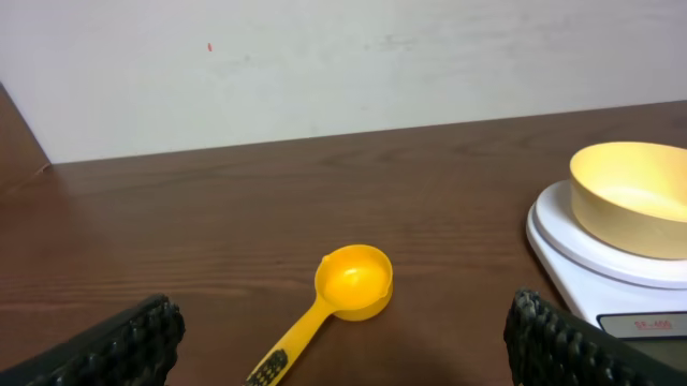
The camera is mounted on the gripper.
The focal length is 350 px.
Sideways direction for the scale at (620,288) to reach alignment with the gripper, in image terms: left.
Which way the scale at (620,288) moves to reach the bright yellow measuring spoon at (354,288), left or right in the image: left.
